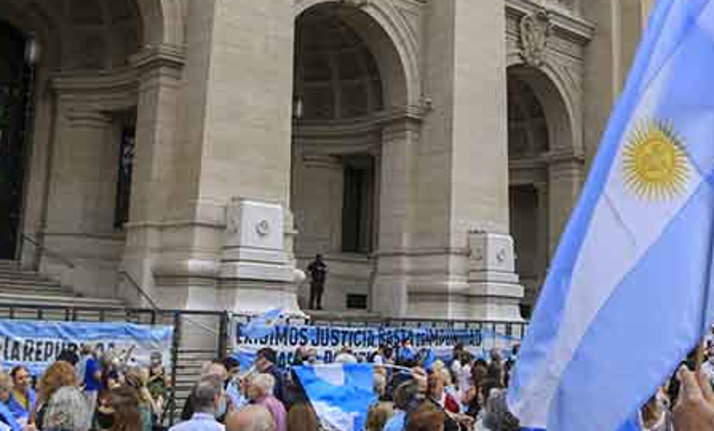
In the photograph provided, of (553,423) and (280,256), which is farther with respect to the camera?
(280,256)

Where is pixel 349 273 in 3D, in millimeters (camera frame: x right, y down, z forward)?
(-269, 1900, 27138)

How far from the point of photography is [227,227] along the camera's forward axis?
58.3 ft

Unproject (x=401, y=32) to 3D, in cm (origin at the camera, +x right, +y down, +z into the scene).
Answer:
(128, -525, 2382)

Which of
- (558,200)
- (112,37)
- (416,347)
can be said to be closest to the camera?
(416,347)

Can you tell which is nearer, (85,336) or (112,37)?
(85,336)

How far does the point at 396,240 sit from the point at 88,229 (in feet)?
27.2

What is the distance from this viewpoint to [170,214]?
60.0 feet

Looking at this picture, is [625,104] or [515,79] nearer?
[625,104]

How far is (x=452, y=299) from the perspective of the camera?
2186 cm

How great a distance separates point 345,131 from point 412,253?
5295mm

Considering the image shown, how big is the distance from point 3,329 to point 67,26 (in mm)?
13202

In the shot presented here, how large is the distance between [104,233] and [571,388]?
65.1 ft

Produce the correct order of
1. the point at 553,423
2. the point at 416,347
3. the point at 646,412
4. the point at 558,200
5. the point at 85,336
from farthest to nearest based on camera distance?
the point at 558,200 → the point at 416,347 → the point at 85,336 → the point at 646,412 → the point at 553,423

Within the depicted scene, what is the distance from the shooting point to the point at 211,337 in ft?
53.7

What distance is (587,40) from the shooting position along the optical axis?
29834 millimetres

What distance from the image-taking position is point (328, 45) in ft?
85.7

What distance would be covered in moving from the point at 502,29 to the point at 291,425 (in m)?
20.8

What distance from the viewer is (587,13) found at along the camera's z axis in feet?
99.5

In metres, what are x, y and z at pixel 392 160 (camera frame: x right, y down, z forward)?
(1.00, -1.59, 23.92)

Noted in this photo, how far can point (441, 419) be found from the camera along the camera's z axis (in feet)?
15.8

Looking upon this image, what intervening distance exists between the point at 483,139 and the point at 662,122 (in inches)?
797

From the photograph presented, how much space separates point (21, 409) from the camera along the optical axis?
261 inches
